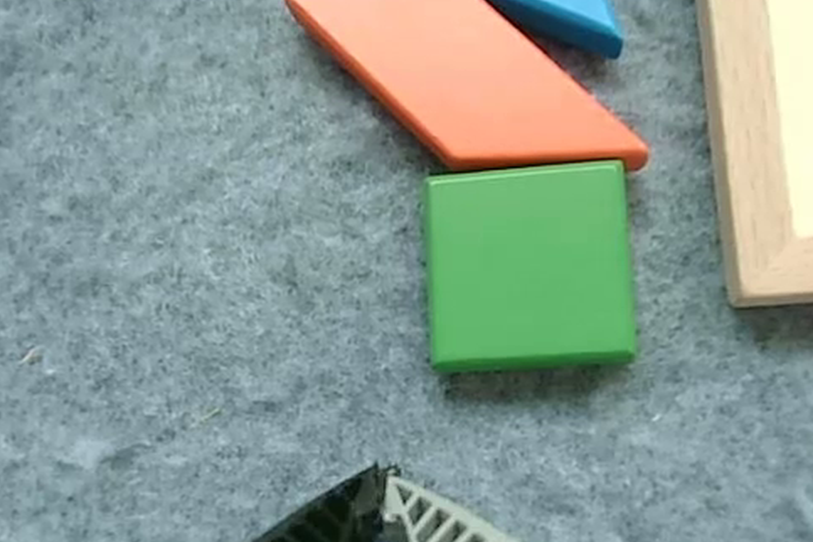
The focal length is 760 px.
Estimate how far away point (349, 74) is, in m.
0.15
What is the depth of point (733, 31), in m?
0.13
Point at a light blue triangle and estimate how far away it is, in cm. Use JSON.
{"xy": [563, 7], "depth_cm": 13.5}
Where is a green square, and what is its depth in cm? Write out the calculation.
Position in the image: (529, 256)
Edges: (430, 272), (630, 261)
Apparent size = sqrt((630 - 430)**2 + (272 - 261)**2) = 200 px
Physical size ~ 3.4 cm
Distance from the camera = focal length * physical size / apparent size = 760 * 3.4 / 200 = 12.9 cm
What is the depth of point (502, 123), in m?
0.14
